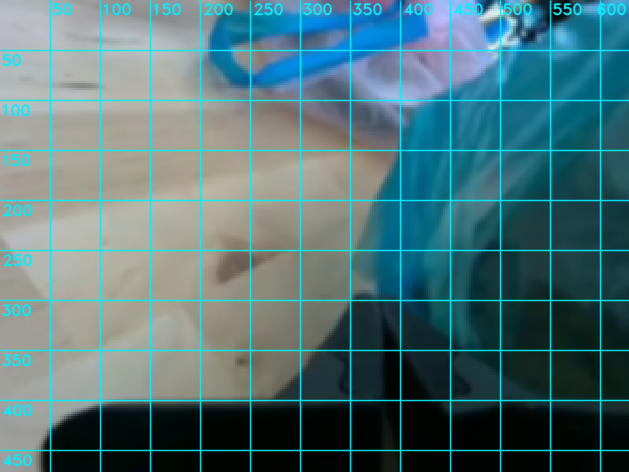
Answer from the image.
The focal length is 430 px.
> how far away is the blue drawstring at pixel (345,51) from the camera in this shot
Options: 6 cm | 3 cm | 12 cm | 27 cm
27 cm
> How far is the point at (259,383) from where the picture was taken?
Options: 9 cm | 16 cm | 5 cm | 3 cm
16 cm
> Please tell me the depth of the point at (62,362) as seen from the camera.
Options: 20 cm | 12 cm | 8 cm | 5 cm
12 cm
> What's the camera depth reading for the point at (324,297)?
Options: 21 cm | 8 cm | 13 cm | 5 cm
21 cm
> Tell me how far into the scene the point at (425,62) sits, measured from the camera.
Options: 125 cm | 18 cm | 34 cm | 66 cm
34 cm
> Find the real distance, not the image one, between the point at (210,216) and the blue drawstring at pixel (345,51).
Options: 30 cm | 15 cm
15 cm
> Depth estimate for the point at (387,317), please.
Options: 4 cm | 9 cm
9 cm
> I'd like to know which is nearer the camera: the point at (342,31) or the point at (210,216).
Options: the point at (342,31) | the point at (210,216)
the point at (210,216)
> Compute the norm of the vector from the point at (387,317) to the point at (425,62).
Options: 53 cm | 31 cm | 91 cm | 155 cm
31 cm
